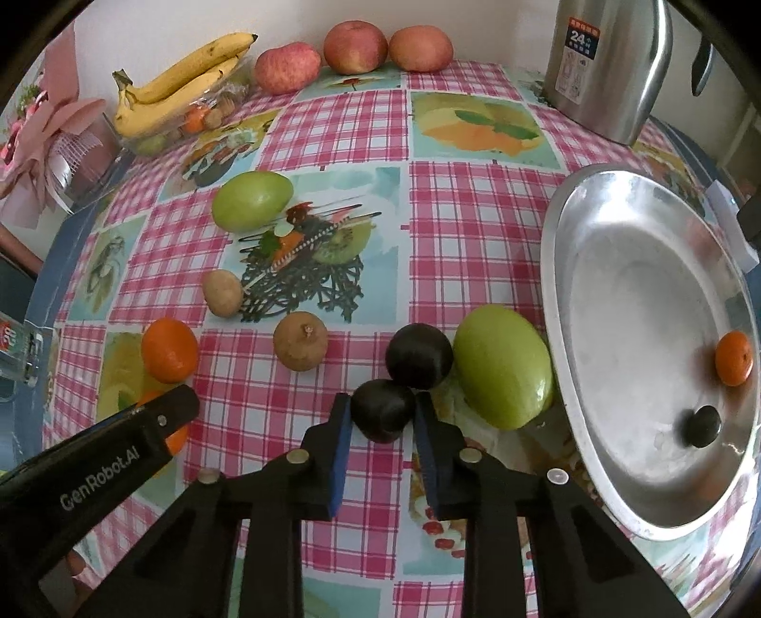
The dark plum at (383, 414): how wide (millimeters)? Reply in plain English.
Roughly 25 millimeters.
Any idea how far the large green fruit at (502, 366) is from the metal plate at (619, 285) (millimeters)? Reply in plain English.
roughly 116 millimeters
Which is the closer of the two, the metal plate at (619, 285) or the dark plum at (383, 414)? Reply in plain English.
The dark plum is closest.
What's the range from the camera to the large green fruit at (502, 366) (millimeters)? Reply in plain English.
97 millimeters, roughly.
